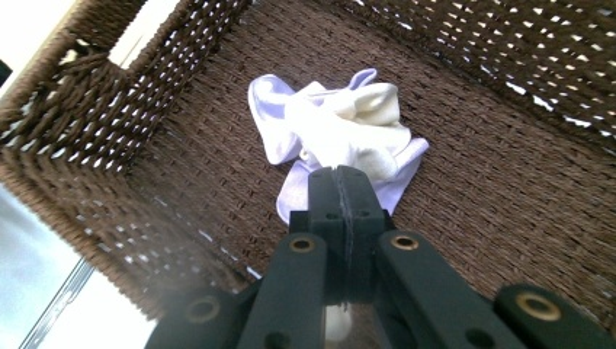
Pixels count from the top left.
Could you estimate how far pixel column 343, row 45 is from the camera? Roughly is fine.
29 centimetres.
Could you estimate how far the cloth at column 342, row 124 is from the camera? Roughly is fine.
21 centimetres.
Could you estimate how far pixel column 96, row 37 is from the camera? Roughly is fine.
20 centimetres.
